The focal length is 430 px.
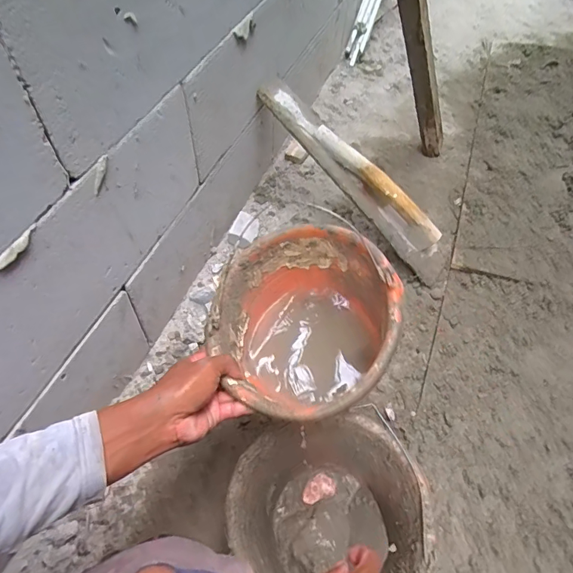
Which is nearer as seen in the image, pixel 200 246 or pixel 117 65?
pixel 117 65

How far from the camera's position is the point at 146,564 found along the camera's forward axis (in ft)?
1.11

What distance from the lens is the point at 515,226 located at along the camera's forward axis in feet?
3.34

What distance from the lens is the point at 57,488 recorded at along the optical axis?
1.209 ft

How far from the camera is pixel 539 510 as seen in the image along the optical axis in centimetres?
66.3

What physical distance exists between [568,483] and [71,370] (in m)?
0.78

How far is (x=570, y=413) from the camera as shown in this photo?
0.75 metres

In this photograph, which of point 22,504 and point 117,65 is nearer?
point 22,504

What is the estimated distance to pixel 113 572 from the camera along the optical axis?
34.2 centimetres

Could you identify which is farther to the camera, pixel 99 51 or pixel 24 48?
pixel 99 51

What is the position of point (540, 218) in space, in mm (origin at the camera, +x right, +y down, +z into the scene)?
(605, -163, 1029)

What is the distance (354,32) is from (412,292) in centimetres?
104.4

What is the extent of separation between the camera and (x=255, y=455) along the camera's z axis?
57.8cm

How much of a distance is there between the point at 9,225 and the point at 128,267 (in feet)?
0.75

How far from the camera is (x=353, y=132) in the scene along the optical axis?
1286mm

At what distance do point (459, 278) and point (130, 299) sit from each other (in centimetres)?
68.7

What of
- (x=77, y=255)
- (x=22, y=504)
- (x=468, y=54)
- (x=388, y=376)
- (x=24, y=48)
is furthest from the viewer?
(x=468, y=54)

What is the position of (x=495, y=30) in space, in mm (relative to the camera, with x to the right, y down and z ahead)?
(831, -1016, 1714)

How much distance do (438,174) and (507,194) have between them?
18.2 cm

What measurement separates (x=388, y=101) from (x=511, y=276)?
29.97 inches

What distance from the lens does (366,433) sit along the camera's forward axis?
59.5 centimetres

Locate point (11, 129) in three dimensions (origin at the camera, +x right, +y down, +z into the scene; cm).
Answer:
(-25.5, -14.5, 40.0)

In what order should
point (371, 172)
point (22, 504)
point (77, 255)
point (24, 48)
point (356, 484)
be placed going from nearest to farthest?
point (22, 504), point (24, 48), point (77, 255), point (356, 484), point (371, 172)
